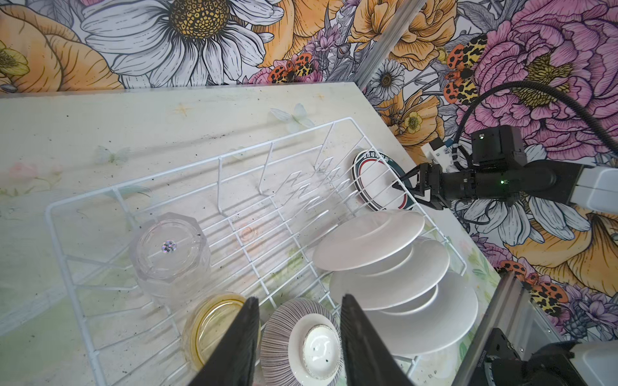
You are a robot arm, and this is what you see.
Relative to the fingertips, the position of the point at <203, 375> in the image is lower.
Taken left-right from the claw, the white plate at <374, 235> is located 10.3 cm to the right.
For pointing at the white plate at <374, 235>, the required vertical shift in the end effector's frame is down.
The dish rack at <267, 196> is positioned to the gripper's left.
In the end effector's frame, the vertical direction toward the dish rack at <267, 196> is down.
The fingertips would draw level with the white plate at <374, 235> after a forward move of 17.4 cm.
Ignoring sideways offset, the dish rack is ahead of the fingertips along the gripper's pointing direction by 30.0 cm.
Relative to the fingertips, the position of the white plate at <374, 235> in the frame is higher.
